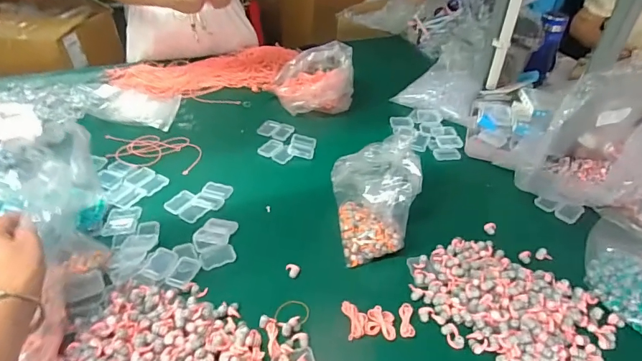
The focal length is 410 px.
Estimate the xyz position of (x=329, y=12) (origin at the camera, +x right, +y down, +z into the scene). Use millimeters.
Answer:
(54, -1100, 2722)

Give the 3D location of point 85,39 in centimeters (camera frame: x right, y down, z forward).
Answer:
(-93.7, -55.9, 165.2)

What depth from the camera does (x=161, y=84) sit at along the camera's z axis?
43.41 inches

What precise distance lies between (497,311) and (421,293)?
108 millimetres

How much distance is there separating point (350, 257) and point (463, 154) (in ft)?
1.334

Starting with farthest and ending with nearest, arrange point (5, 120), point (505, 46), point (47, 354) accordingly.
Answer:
point (505, 46), point (5, 120), point (47, 354)

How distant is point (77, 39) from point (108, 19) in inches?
8.68

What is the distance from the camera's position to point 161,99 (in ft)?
3.335

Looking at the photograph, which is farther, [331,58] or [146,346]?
[331,58]

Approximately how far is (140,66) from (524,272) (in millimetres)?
1071

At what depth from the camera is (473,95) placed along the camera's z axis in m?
1.044

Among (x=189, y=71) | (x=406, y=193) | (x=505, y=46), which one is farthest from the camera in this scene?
(x=189, y=71)

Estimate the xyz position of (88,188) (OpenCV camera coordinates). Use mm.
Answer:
(-288, 9, 514)

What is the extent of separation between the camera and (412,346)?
22.95 inches

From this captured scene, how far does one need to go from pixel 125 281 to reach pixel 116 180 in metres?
0.272

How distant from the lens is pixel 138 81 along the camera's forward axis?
1087 mm

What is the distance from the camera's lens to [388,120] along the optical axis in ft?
3.431

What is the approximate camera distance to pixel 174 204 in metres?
0.771

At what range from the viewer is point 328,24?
2751 mm

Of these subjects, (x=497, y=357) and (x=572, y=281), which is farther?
(x=572, y=281)

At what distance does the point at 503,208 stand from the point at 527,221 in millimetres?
50

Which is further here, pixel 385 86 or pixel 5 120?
pixel 385 86

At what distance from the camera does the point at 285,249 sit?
0.712 m
